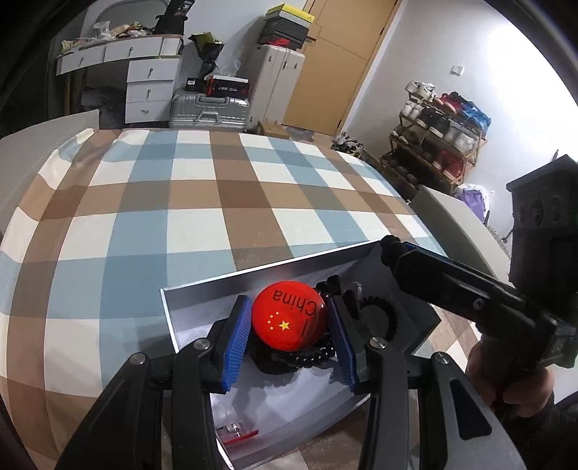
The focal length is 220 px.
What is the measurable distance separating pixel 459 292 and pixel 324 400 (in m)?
0.130

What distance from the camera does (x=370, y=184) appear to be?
1.503ft

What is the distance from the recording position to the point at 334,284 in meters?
0.160

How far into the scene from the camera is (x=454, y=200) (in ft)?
1.829

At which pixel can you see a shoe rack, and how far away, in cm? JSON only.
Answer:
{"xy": [436, 134], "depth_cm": 108.2}

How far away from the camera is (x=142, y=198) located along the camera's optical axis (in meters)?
0.220

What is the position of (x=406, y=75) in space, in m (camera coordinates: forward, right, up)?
(1.399, 1.096, 1.616)

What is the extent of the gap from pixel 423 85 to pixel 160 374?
1.869 m

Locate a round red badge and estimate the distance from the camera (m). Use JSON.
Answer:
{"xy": [287, 318], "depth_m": 0.116}

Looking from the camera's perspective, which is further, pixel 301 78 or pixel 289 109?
pixel 289 109

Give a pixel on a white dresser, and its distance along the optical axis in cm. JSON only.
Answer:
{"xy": [145, 83], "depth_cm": 89.6}

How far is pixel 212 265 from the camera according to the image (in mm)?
195

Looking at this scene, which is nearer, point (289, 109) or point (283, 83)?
point (283, 83)

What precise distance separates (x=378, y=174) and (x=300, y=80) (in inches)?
70.37

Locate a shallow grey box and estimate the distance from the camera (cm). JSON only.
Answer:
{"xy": [202, 289], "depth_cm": 11.7}

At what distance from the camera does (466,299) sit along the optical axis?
0.064 metres

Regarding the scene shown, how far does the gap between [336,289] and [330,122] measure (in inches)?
96.78

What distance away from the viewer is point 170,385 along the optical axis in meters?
0.061

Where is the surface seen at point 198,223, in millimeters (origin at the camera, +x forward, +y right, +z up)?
(224, -98, 26)

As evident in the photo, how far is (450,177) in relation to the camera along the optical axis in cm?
109.8

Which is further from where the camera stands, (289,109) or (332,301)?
(289,109)

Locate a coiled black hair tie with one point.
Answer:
(391, 317)
